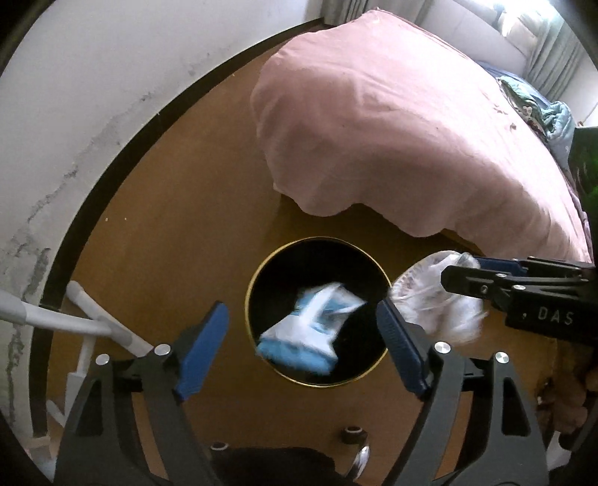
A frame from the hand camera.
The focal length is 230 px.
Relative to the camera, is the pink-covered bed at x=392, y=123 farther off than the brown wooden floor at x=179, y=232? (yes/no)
No

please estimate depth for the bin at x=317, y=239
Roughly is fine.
37 centimetres

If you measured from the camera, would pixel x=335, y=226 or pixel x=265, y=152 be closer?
Pixel x=265, y=152

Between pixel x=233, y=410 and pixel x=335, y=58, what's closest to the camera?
Pixel x=335, y=58

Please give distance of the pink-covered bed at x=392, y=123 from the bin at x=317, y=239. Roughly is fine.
22 centimetres

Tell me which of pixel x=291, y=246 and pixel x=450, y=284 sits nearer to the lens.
Pixel x=450, y=284

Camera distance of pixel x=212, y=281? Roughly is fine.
55 centimetres

